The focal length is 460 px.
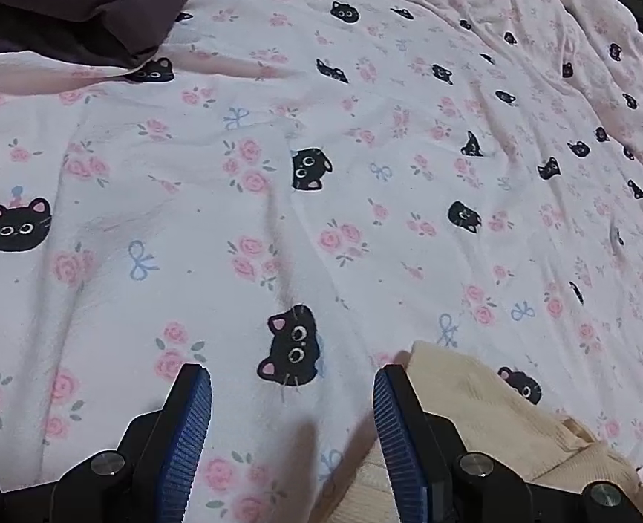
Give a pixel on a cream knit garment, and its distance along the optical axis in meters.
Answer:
(479, 414), 0.187 meters

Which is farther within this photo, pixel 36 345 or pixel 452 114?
pixel 452 114

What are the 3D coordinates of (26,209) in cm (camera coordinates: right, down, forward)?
(-11.8, -2.1, 15.5)

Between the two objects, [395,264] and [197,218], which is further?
[395,264]

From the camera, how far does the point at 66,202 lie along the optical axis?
15.3 centimetres

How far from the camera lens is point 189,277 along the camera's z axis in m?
0.177

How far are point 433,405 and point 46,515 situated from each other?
0.148 meters

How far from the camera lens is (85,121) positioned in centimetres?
18.9

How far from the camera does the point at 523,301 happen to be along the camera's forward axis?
28.2 centimetres

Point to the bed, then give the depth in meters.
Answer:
(152, 176), 0.197 meters

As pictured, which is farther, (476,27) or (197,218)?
(476,27)

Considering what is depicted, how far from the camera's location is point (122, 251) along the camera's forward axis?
0.169 m

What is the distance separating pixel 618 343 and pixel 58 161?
40.0 cm

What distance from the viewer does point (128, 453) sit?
3.21 inches

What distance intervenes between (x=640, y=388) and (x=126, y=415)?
1.167 ft

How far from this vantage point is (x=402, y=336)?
8.32 inches

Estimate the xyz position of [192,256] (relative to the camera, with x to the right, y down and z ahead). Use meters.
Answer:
(-0.053, -0.002, 0.184)

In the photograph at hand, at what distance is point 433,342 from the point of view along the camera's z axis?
0.219 meters

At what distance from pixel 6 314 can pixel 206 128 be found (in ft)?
0.496
